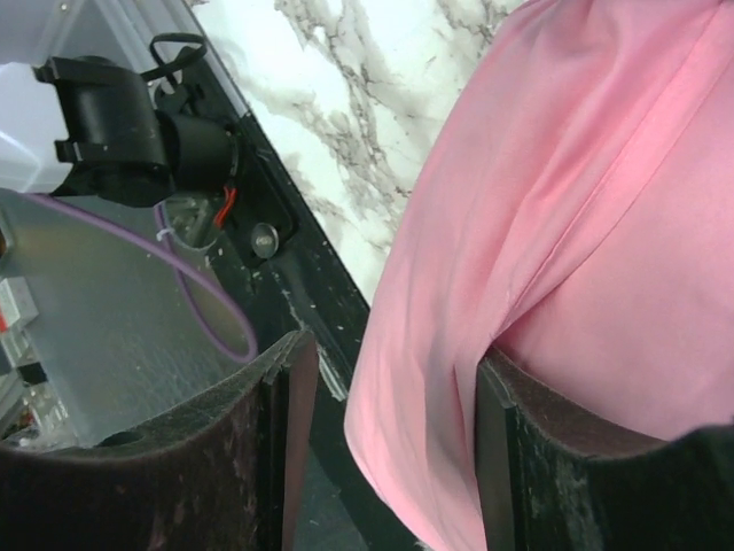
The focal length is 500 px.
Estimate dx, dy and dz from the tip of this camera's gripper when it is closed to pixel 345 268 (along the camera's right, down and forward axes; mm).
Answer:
(-22, -26, 244)

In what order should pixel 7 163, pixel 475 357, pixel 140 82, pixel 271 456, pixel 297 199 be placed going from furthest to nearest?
pixel 297 199 → pixel 140 82 → pixel 7 163 → pixel 475 357 → pixel 271 456

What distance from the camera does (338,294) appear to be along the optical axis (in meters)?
0.397

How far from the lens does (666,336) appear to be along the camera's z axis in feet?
0.398

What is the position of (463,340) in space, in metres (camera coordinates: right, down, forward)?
(0.027, 0.018, 0.134)

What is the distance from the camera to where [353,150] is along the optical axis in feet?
1.218

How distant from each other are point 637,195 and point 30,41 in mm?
687

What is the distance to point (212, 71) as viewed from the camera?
17.30 inches

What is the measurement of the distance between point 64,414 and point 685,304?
30.13 inches

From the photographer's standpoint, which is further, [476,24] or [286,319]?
[286,319]

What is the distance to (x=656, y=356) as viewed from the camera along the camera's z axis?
12.2 cm

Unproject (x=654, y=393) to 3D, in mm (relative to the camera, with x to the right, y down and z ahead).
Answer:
(75, 31, 123)

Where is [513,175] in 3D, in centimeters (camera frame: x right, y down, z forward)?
(3.7, -2.5, 12.2)

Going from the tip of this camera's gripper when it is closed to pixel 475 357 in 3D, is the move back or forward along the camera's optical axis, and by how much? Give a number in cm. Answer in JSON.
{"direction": "back", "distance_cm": 2.6}

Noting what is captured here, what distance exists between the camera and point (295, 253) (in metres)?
0.417

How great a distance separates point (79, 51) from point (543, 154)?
595mm

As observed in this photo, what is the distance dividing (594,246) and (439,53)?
0.243 m

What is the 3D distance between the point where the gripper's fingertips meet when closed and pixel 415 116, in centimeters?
23.0

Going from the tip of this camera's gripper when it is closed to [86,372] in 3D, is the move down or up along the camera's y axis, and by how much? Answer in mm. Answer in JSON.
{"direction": "down", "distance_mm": 100}

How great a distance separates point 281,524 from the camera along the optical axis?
109mm

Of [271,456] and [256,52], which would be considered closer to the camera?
[271,456]

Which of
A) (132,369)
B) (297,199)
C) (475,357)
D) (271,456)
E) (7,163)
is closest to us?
(271,456)

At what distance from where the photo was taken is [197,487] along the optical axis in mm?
68

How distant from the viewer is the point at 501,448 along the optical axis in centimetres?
8.5

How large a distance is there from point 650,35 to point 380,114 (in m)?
0.256

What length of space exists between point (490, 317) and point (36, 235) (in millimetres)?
699

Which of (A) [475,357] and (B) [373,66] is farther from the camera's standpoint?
(B) [373,66]
